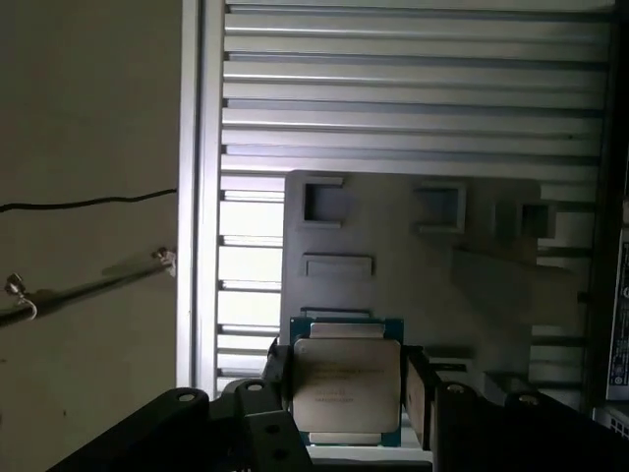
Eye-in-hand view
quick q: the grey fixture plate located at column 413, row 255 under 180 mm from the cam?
no
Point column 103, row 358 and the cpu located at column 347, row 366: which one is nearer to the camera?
the cpu located at column 347, row 366
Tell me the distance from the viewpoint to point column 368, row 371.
152 mm
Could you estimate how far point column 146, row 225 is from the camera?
1157 mm
